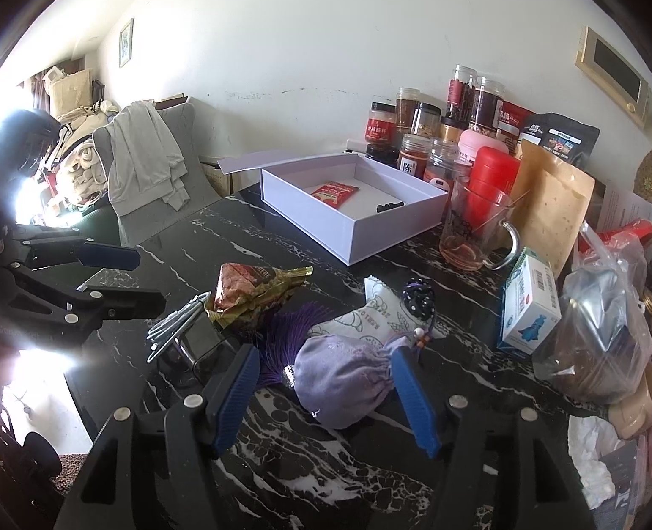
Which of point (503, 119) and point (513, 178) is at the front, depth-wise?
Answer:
point (513, 178)
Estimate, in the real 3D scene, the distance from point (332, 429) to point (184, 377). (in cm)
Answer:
12.9
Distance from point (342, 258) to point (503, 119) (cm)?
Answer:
51.0
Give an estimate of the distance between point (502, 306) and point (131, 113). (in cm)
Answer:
120.5
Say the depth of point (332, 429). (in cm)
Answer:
16.3
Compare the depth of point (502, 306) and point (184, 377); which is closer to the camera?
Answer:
point (184, 377)
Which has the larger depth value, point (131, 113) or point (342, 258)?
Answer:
point (131, 113)
